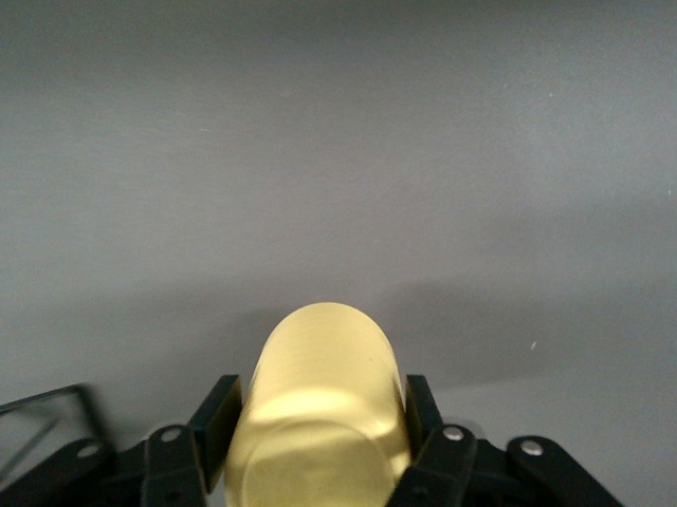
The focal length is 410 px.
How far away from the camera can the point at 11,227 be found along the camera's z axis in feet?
0.970

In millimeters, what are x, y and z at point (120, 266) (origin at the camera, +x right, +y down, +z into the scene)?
(-163, 9, 299)

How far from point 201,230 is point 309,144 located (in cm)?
9.9

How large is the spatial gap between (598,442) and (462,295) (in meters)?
0.163

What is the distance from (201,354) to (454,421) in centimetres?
20.1

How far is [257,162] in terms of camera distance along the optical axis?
0.285 metres

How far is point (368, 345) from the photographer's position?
165mm

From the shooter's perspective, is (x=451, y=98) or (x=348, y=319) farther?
(x=451, y=98)

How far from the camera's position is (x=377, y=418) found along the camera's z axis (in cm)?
12.1

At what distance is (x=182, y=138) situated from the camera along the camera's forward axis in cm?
28.3

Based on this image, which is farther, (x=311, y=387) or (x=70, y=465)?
(x=311, y=387)

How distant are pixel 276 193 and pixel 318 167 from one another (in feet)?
0.115

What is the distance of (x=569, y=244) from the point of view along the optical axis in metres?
0.290

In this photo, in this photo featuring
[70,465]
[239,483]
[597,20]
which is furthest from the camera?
[597,20]

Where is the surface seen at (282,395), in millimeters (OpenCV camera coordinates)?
(-18, 44, 127)

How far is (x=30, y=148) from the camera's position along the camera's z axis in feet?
0.938

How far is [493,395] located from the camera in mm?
311

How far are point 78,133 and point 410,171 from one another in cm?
23.3

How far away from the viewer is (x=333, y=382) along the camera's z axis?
128 millimetres

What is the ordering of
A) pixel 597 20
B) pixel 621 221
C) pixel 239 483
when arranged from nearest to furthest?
pixel 239 483 < pixel 597 20 < pixel 621 221

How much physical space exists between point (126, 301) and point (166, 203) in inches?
3.20

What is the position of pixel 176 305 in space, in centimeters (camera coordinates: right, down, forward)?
(-12.3, 3.8, 30.4)

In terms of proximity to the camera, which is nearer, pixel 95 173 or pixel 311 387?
pixel 311 387
